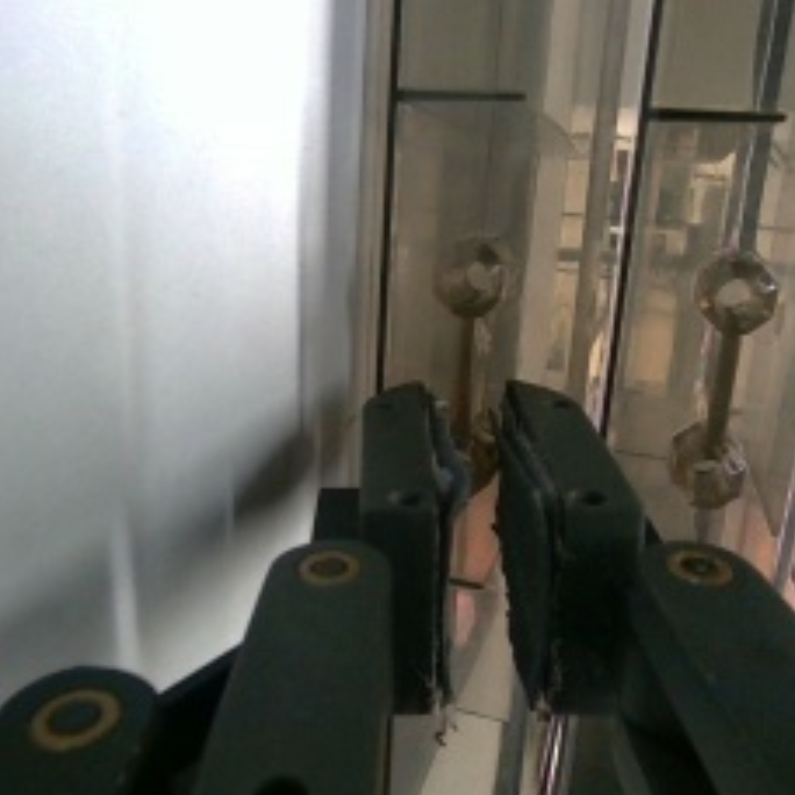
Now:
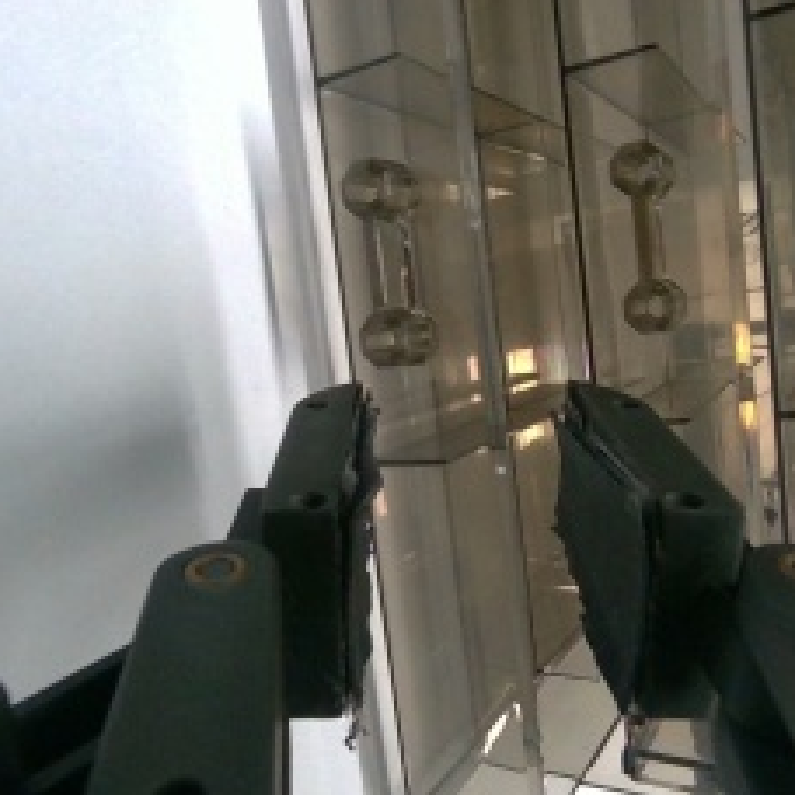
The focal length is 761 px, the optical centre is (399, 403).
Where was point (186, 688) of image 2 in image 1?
on the gripper
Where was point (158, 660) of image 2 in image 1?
on the gripper
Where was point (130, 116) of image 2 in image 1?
out of view
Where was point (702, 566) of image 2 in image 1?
on the gripper
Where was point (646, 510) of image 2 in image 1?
on the gripper
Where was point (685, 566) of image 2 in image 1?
on the gripper
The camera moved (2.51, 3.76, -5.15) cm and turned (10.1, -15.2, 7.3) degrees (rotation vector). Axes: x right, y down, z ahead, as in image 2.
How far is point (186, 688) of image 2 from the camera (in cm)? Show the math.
Match in image 1: it moves with the camera, so can't triangulate
Estimated depth ~ 5.4 cm
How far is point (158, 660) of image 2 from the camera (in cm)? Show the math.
Match in image 1: it moves with the camera, so can't triangulate
Estimated depth ~ 5.7 cm
